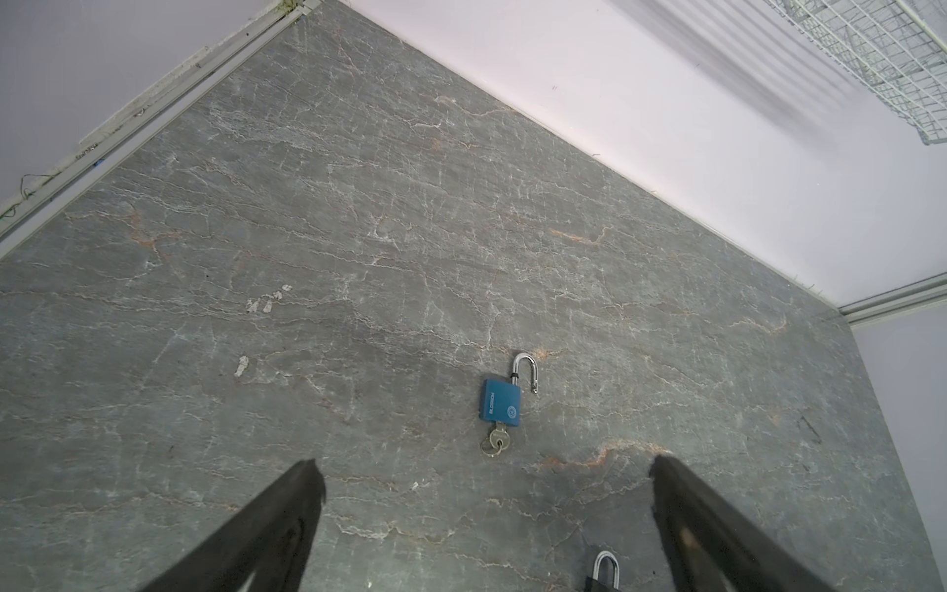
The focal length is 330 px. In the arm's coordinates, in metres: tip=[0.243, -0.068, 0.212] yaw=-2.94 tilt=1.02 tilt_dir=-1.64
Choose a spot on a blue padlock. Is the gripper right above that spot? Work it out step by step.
Blue padlock: pixel (501, 402)
Where the gripper would land: (370, 487)
Gap right in the image ≈ 0.107 m
Gap up in the image ≈ 0.064 m
Image right, in the arm's axes = (cos(yaw), sin(yaw)) = (cos(-2.94), sin(-2.94)) = (-0.980, -0.200)
Image up, in the arm's axes = (-sin(yaw), cos(yaw)) = (0.200, -0.980)
Move = gap right × image right + gap up × image up = 0.107 × (-0.980, -0.200) + 0.064 × (0.200, -0.980) = (-0.092, -0.084) m
Goal = tip + move = (0.243, -0.068) + (-0.092, -0.084) = (0.151, -0.152) m
Length of the move = √((-0.092)² + (-0.084)²) = 0.125 m
Lined up (within 0.02 m)? 0.125 ≥ 0.02, so no
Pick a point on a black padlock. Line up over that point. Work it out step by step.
Black padlock: pixel (604, 571)
Where the gripper would land: (370, 487)
Gap right in the image ≈ 0.211 m
Gap up in the image ≈ -0.065 m
Image right, in the arm's axes = (cos(yaw), sin(yaw)) = (cos(-2.94), sin(-2.94)) = (-0.980, -0.200)
Image up, in the arm's axes = (-sin(yaw), cos(yaw)) = (0.200, -0.980)
Move = gap right × image right + gap up × image up = 0.211 × (-0.980, -0.200) + (-0.065) × (0.200, -0.980) = (-0.220, 0.022) m
Goal = tip + move = (0.243, -0.068) + (-0.220, 0.022) = (0.023, -0.046) m
Length of the move = √((-0.220)² + 0.022²) = 0.221 m
Lined up to begin with (within 0.02 m)? 0.221 ≥ 0.02, so no
